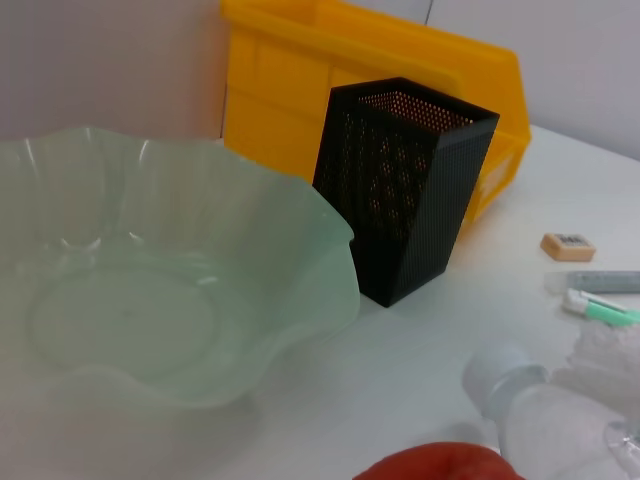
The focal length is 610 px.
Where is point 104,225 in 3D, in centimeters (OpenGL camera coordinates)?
(-12.2, 1.0, -35.9)

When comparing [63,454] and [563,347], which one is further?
[563,347]

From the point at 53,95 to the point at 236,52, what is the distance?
0.138m

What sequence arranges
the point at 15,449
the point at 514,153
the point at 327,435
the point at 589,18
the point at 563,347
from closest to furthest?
the point at 15,449 → the point at 327,435 → the point at 563,347 → the point at 514,153 → the point at 589,18

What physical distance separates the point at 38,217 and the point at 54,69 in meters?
0.094

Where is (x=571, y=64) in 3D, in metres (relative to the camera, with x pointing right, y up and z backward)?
(0.316, 0.219, -0.754)

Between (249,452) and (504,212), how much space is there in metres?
0.343

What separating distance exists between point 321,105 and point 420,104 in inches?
3.12

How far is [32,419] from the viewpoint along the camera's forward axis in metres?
0.243

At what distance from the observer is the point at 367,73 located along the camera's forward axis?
0.401 metres

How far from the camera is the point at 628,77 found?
72.8 cm

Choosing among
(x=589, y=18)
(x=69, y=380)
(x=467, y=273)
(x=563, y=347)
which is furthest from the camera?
(x=589, y=18)

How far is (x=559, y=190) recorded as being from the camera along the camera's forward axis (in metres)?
0.586

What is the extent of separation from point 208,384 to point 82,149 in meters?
0.168

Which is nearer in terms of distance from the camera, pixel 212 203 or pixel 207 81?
pixel 212 203

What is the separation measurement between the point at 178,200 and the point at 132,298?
0.080 meters

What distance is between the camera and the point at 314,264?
30.6 centimetres

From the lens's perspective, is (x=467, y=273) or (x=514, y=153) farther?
(x=514, y=153)

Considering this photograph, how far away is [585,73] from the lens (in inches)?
29.51

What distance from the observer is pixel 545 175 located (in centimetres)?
61.7

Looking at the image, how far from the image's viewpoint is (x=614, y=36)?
0.721 metres

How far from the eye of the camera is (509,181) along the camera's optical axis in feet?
1.601

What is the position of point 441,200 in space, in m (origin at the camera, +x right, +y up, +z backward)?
(0.072, 0.024, -0.345)
